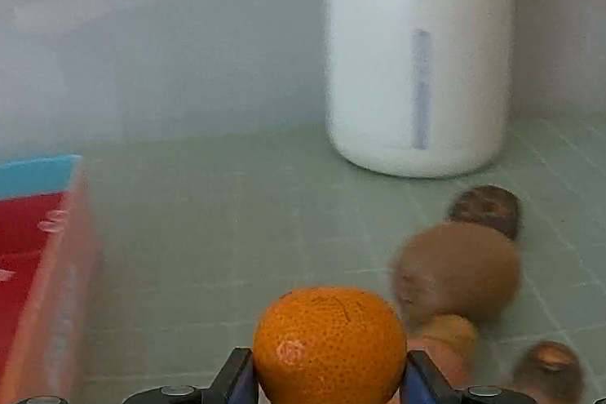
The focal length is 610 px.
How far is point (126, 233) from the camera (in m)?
0.358
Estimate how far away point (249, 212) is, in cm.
37.6
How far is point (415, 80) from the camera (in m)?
0.372
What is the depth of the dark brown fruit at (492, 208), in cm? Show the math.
True size ≈ 3.6 cm
Edge pixels: (456, 198), (519, 217)
Apparent size = √((519 - 456)² + (217 - 198)²) = 66 px
Distance from the camera = focal length × true size / apparent size = 610 × 3.6 / 66 = 33.3 cm
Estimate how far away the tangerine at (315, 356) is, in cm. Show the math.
True size ≈ 3.3 cm
Edge pixels: (254, 356), (404, 356)
Apparent size = 404 - 254 = 150 px
Distance from the camera = focal length × true size / apparent size = 610 × 3.3 / 150 = 13.4 cm
